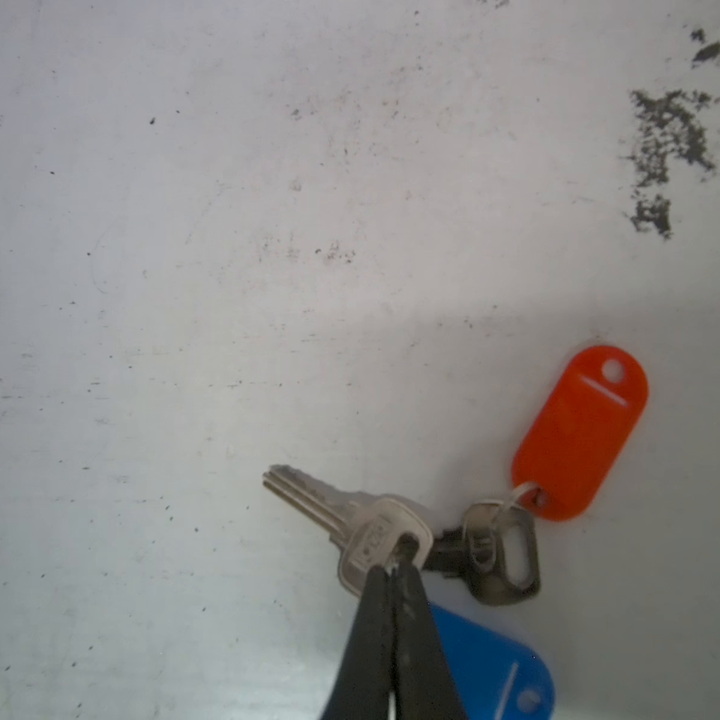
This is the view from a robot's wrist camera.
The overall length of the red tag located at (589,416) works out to two inches.
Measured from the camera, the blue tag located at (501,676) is four inches away.
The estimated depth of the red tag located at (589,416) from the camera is four inches.
